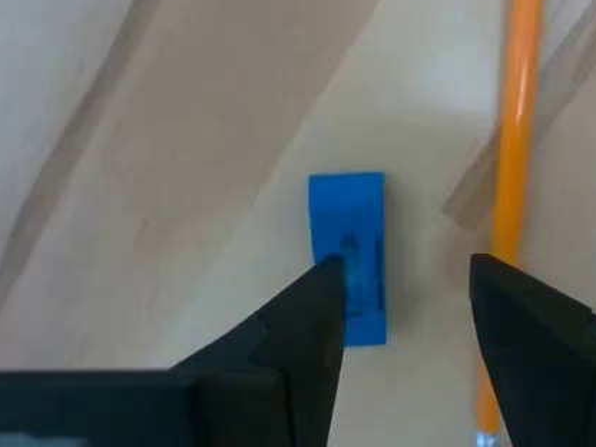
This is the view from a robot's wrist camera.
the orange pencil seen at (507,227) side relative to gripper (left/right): Right
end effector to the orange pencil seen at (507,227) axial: 0.021 m
